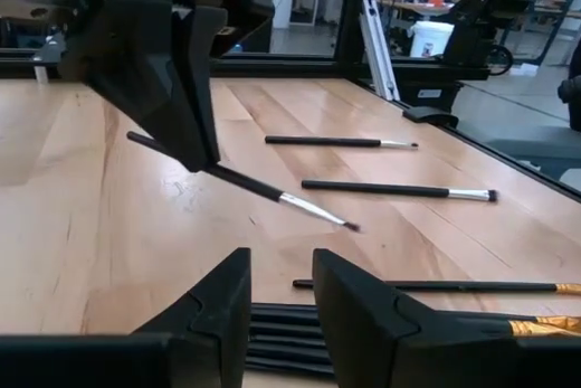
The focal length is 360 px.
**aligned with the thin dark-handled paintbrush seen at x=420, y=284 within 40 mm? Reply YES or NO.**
NO.

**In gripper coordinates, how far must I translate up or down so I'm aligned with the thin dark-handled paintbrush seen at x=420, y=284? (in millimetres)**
Down: 42 mm.

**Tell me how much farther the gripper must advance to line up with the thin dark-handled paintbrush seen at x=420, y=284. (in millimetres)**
56 mm.

